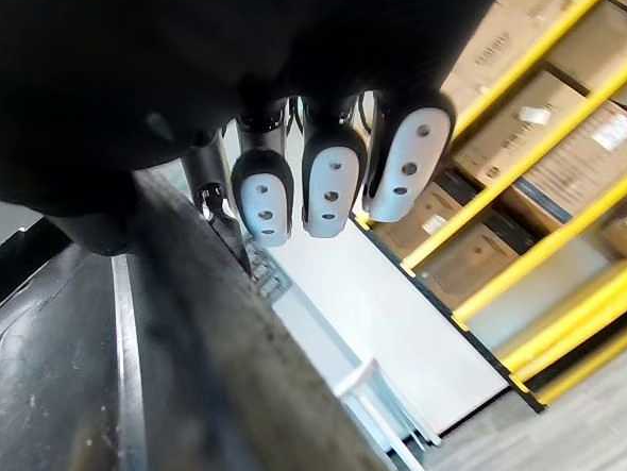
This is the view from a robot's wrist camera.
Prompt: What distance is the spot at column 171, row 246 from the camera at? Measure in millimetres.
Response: About 90 millimetres from the camera.

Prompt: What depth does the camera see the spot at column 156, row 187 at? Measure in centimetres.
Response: It's roughly 9.5 centimetres from the lens.

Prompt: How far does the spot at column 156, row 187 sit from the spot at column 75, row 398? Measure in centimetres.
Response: About 7.6 centimetres apart.

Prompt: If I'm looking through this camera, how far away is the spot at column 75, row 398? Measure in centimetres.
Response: Depth: 10.0 centimetres.

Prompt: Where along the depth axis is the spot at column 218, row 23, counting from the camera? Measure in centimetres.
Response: Depth: 5.2 centimetres.

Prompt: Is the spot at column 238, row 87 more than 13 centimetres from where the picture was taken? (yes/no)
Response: no

